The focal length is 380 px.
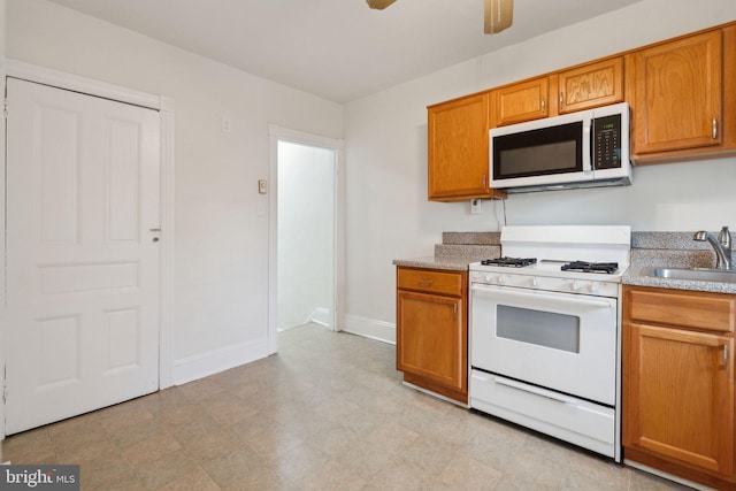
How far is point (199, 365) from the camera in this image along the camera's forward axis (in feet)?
9.64

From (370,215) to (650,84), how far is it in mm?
2367

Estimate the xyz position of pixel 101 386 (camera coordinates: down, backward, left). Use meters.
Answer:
(0.91, -2.46, 1.71)

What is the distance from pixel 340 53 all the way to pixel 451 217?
156 cm

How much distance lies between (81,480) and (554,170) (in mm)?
2984

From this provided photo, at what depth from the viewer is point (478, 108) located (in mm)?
2648

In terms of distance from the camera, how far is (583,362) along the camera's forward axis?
6.40ft

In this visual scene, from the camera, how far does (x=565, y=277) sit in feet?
6.57

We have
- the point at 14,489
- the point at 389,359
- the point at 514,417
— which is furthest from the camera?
the point at 389,359

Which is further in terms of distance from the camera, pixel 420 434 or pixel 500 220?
pixel 500 220

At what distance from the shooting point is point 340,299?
4.05 m

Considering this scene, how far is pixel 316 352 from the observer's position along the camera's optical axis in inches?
136

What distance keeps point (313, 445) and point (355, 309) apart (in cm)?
196

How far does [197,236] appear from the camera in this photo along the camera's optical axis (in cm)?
292

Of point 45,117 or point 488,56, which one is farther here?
point 488,56

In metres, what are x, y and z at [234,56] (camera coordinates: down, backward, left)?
(-1.46, -2.96, 1.04)

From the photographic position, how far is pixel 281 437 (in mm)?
2135

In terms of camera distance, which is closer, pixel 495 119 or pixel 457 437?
pixel 457 437

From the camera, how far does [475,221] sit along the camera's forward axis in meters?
3.05

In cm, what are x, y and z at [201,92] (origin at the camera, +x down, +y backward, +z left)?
(-118, -295, 128)

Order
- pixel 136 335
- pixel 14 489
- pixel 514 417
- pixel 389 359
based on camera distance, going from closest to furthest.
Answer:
pixel 14 489, pixel 514 417, pixel 136 335, pixel 389 359

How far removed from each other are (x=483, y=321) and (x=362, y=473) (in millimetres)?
1069

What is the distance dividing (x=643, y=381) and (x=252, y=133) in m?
3.13
